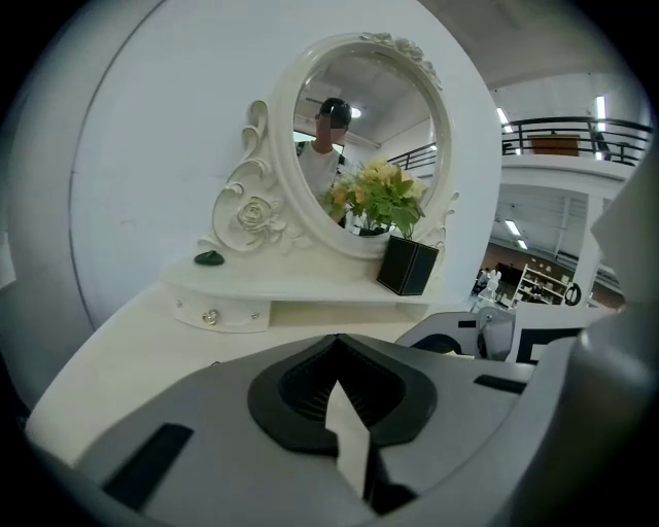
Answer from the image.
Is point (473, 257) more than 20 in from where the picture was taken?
Yep.
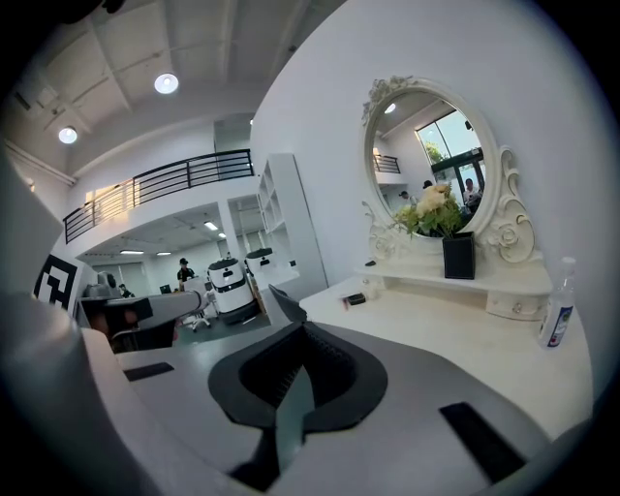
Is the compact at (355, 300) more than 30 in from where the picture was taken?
Nope.
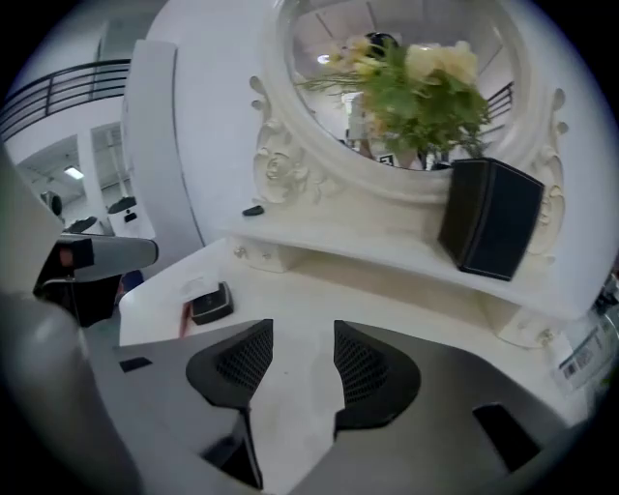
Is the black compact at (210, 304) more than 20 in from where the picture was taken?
Nope.
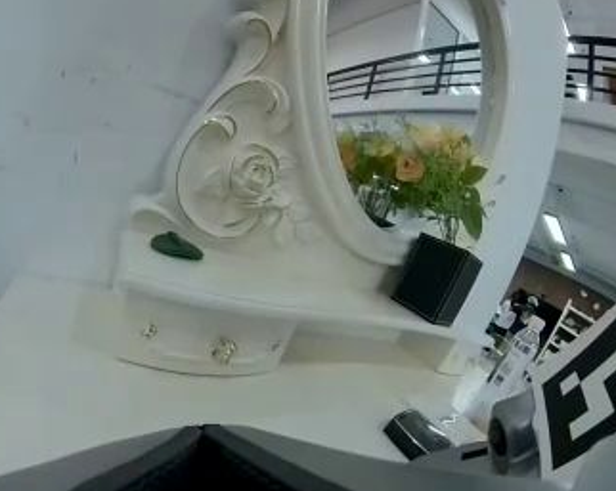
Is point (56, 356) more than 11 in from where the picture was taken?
Nope.
